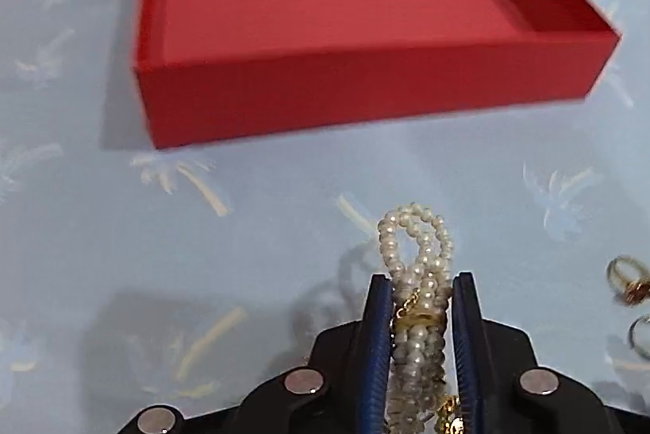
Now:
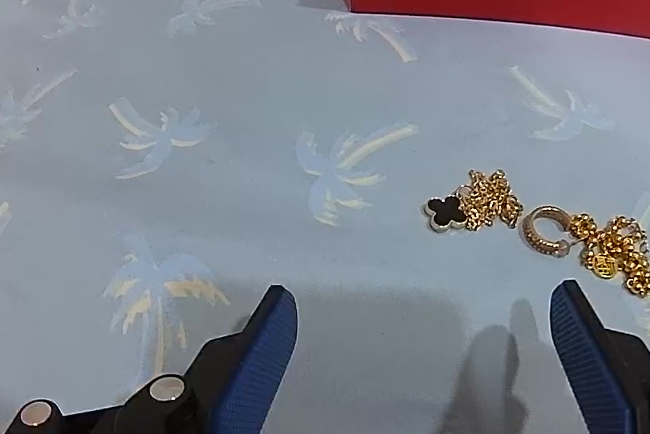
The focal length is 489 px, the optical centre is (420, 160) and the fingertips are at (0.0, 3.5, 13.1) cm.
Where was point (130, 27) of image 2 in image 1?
out of view
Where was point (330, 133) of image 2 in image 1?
[156, 335]
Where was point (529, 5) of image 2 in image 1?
[354, 105]
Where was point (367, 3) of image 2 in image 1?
[172, 140]
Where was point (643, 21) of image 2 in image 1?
[486, 93]
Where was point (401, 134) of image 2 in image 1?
[229, 322]
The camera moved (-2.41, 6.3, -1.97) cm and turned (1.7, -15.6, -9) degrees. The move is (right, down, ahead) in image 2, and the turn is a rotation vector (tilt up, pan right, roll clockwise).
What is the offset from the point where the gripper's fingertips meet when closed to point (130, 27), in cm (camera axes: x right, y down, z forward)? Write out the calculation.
In image 1: out of view, so can't triangulate
Depth ≈ 21.7 cm
Right of the camera ≈ -15.2 cm
Down from the camera ≈ -7.0 cm
Offset = (right, down, depth) - fingertips = (-15.2, -7.0, 21.7) - (0.0, 3.5, 13.1) = (-15.2, -10.5, 8.6) cm
Would closing now pinch that exact spot? no
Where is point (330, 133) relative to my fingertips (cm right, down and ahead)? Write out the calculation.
In image 1: (156, 335)
Lens distortion: too large to triangulate
Depth ≈ 18.3 cm
Right of the camera = (x - centre x) × depth / focal length = (330 - 420) × 18.3 / 489 = -3.4 cm
Down from the camera = (y - centre y) × depth / focal length = (133 - 160) × 18.3 / 489 = -1.0 cm
Offset = (right, down, depth) - fingertips = (-3.4, -1.0, 18.3) - (0.0, 3.5, 13.1) = (-3.4, -4.5, 5.2) cm
Would closing now pinch that exact spot? no
